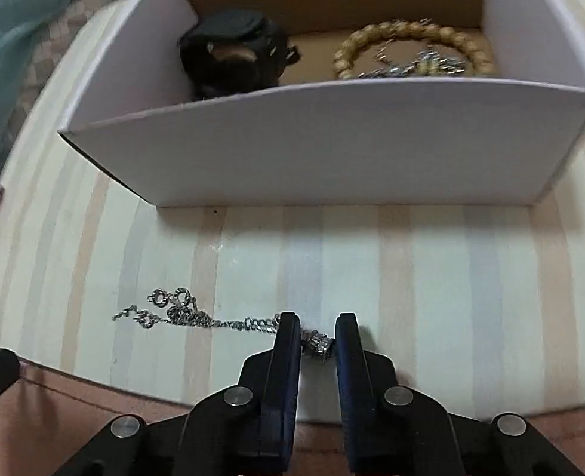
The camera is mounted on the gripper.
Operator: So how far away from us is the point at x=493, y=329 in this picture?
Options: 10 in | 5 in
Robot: 5 in
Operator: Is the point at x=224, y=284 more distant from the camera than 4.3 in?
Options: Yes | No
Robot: Yes
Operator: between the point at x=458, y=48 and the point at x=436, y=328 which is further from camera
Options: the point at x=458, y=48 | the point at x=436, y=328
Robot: the point at x=458, y=48
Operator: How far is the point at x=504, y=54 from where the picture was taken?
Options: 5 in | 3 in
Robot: 5 in
